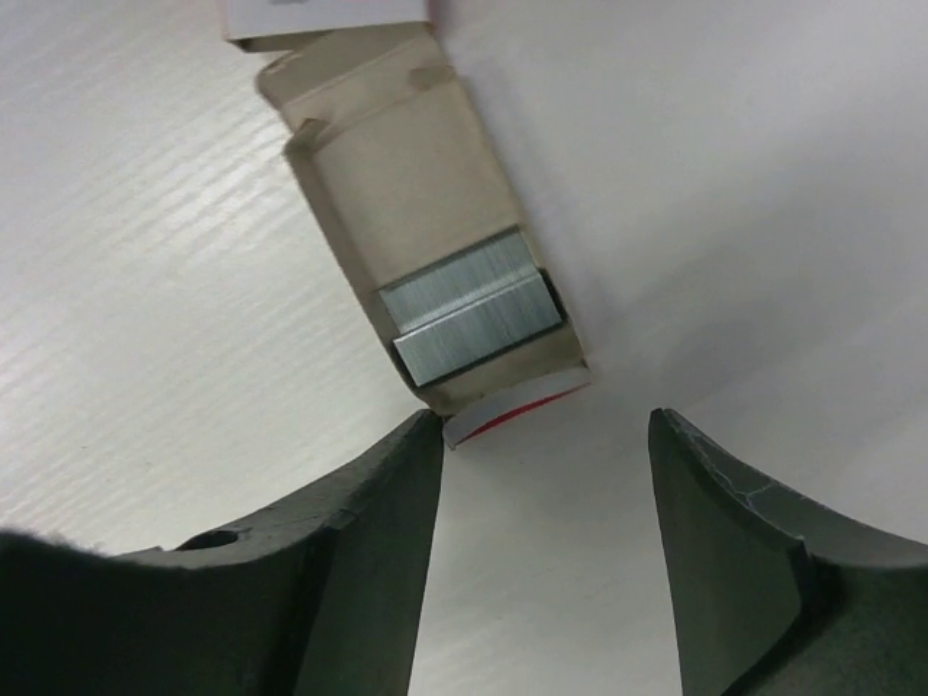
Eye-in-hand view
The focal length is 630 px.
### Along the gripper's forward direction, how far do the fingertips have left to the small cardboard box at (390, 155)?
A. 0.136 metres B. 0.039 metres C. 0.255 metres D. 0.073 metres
B.

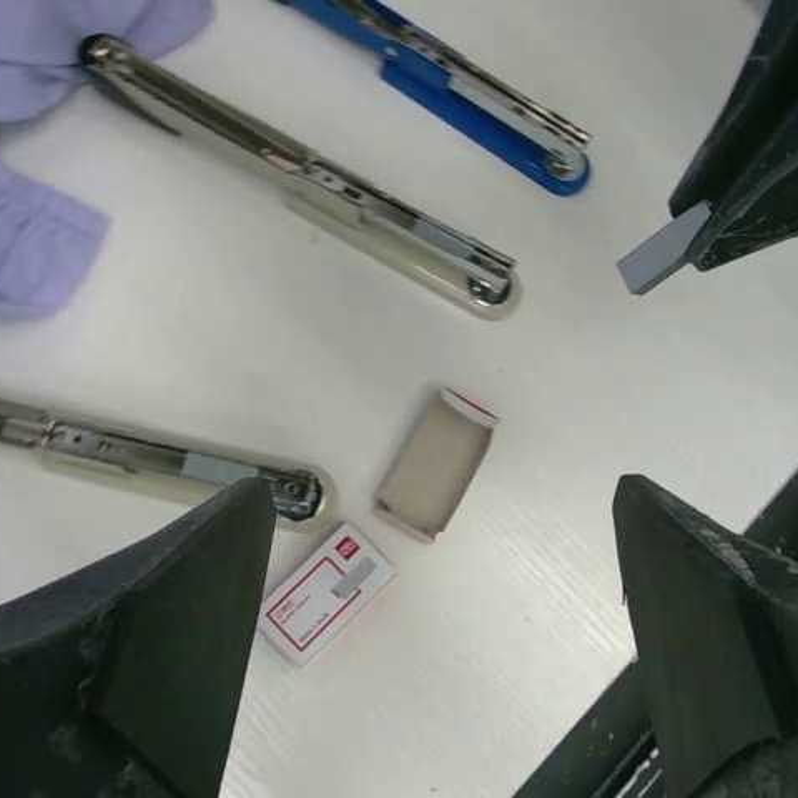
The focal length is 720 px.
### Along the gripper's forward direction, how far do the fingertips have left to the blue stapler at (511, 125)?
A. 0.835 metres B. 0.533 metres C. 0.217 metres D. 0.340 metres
D.

